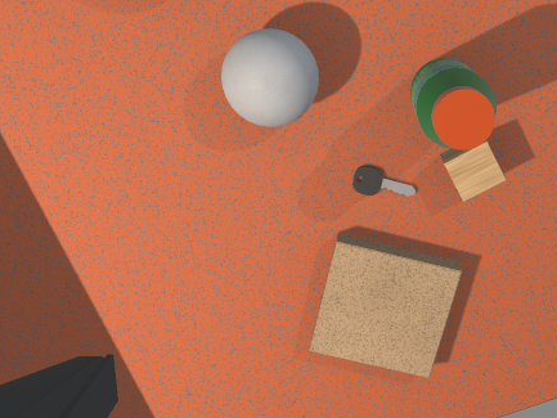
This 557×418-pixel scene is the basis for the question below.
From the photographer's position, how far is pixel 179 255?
1.686ft

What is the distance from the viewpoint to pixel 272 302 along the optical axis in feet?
1.691

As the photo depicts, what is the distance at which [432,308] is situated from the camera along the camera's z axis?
0.481m

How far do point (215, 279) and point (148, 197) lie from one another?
7.0 centimetres

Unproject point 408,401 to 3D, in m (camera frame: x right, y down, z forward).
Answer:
(0.093, 0.138, 0.525)

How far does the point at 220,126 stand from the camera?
486 millimetres

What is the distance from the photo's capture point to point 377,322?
48.8 cm

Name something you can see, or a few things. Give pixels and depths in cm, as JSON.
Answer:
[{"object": "box", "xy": [385, 305], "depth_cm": 48.4}, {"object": "key", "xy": [377, 183], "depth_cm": 48.0}, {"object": "bottle", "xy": [453, 104], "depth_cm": 35.6}, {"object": "ball", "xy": [269, 77], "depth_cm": 41.7}, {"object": "block", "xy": [472, 170], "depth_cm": 44.5}]

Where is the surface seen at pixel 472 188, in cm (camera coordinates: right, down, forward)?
(11.9, -1.3, 44.8)

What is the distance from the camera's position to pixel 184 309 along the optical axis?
52.4 cm

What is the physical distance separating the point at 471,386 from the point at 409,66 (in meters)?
0.229

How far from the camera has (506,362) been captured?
50.7 centimetres

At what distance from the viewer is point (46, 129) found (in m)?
0.500
